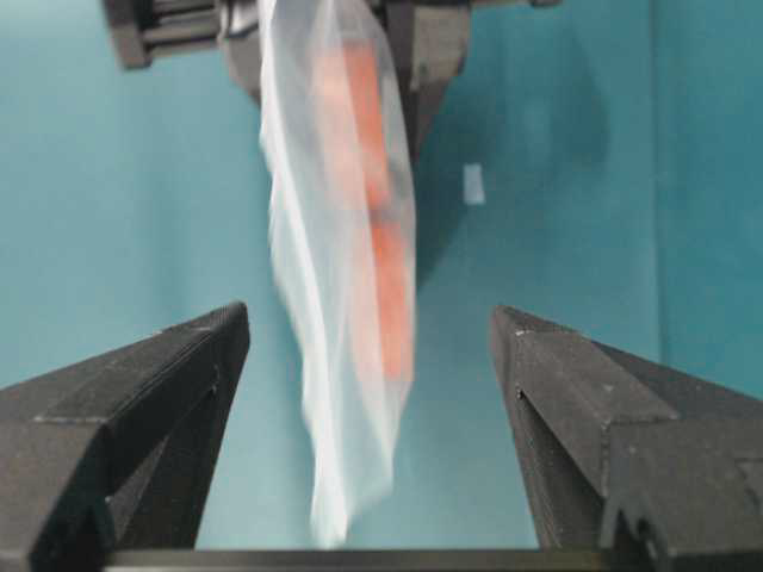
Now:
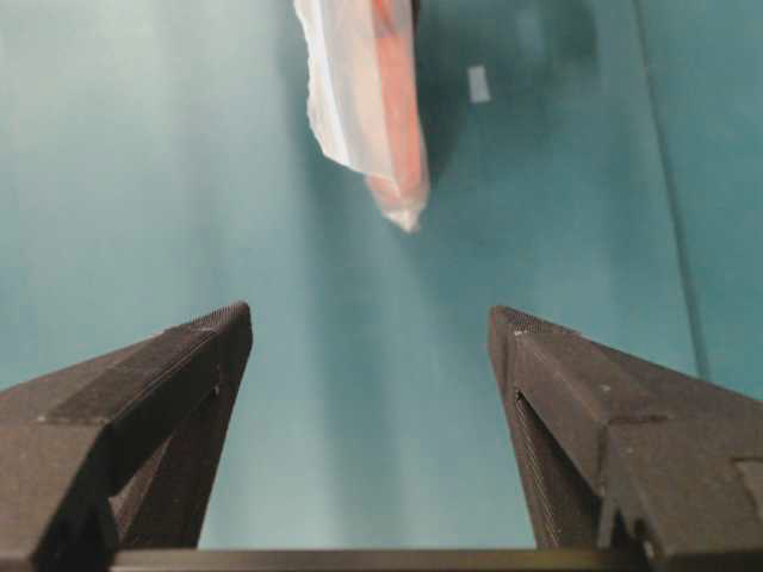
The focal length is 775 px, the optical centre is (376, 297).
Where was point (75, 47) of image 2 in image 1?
[24, 102]
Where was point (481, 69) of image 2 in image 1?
[477, 167]
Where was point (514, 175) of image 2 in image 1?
[503, 285]
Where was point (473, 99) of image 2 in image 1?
[466, 197]
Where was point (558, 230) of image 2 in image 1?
hidden
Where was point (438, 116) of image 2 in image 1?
[428, 215]
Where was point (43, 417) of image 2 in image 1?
on the gripper
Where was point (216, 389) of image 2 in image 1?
on the gripper
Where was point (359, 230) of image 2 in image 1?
hidden
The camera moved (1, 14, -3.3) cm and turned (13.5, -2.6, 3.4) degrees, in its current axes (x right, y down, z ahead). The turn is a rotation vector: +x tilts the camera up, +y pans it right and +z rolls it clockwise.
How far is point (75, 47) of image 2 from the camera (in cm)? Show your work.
Match in image 1: (24, 102)
Lens distortion: small
Corrected for the turn = (24, 102) rotated by (-13.5, 2.6, -3.4) degrees = (69, 309)
Shift in y = 309 − 47 = 262 px
Pixels from centre = 309 − 297 = 12 px
Depth = (focal length × move down − pixels from centre × move ahead) / shift = (775 × 14 − 12 × (-3.3)) / 262 = (10850 − (-39.6)) / 262 = 10889.6 / 262 = 41.6 cm
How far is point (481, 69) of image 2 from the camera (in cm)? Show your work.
Match in image 1: (477, 167)
Lens distortion: small
Corrected for the turn = (477, 167) rotated by (-13.5, 2.6, -3.4) degrees = (509, 344)
Shift in y = 344 − 69 = 275 px
Pixels from centre = 344 − 297 = 47 px
Depth = (focal length × move down − pixels from centre × move ahead) / shift = (775 × 14 − 47 × (-3.3)) / 275 = (10850 − (-155.1)) / 275 = 11005.1 / 275 = 40.0 cm
